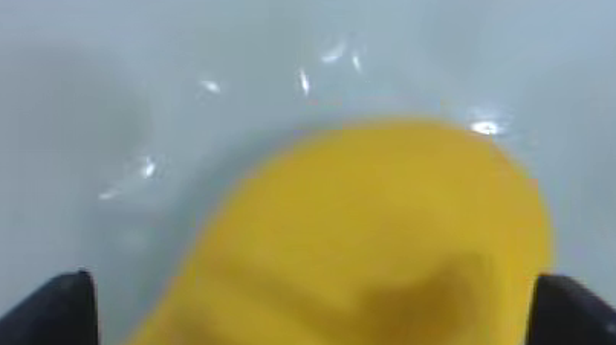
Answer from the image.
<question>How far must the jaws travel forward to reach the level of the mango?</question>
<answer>That'd be 0.6 inches.</answer>
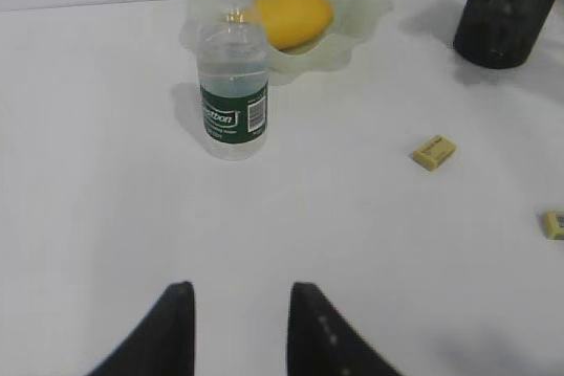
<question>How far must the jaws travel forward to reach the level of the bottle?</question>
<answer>That'd be 11.9 inches.</answer>
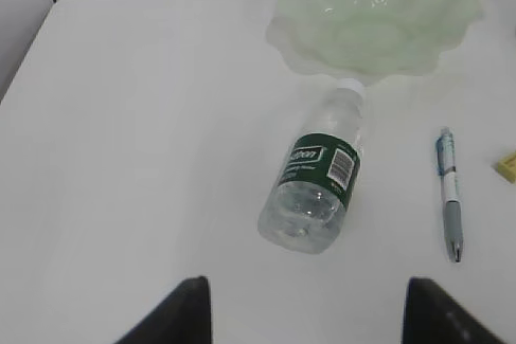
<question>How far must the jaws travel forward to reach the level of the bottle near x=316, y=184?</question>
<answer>That'd be 9.8 inches.</answer>
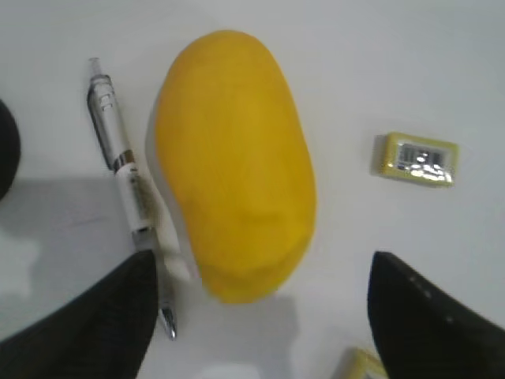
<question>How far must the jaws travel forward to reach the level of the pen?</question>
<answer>That'd be 2.9 inches.</answer>
